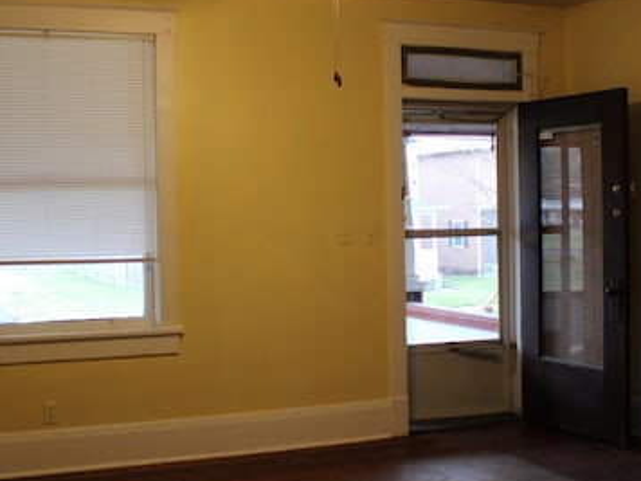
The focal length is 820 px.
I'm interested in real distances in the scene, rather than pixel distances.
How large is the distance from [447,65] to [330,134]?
93 centimetres

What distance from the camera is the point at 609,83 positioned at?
17.0ft

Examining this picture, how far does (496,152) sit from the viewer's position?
554cm

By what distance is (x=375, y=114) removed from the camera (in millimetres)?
4929

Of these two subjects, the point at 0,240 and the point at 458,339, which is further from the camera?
the point at 458,339

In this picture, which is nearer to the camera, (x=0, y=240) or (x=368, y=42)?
(x=0, y=240)

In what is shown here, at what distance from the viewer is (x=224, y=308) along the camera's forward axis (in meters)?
4.58

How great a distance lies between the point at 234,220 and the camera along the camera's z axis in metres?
4.60

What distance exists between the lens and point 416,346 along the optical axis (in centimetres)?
529

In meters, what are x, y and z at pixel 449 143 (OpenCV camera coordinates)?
(0.83, -0.63, 5.40)

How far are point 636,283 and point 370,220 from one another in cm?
161

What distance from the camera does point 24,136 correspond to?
13.6 ft

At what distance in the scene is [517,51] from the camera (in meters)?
5.32

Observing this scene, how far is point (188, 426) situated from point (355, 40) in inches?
94.9

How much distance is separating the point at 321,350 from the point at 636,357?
1.87 m

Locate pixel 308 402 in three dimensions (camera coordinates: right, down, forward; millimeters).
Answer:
(-72, 932, 4790)

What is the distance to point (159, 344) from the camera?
443 cm

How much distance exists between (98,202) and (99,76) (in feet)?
2.21

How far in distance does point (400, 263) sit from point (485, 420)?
122 centimetres

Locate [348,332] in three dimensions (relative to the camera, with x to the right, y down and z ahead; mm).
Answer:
(159, 538, 4885)
